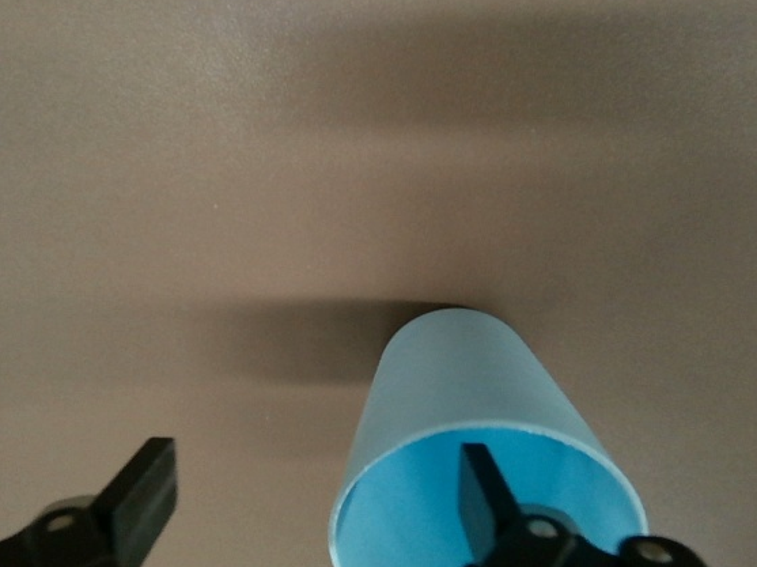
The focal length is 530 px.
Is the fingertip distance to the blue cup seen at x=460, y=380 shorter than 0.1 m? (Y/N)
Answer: Y
